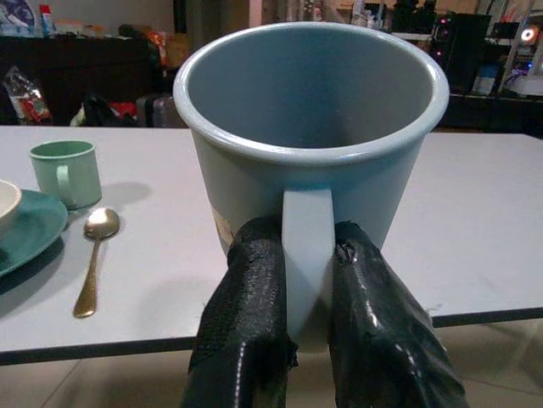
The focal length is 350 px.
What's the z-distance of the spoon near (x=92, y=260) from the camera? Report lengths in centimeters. 38.8 centimeters
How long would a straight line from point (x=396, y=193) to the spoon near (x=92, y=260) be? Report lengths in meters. 0.379 meters
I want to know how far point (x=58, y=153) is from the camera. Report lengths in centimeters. 46.5 centimeters
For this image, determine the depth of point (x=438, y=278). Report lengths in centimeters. 39.8 centimeters
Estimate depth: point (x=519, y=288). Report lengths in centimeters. 38.2 centimeters
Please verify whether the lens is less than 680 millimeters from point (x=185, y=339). yes
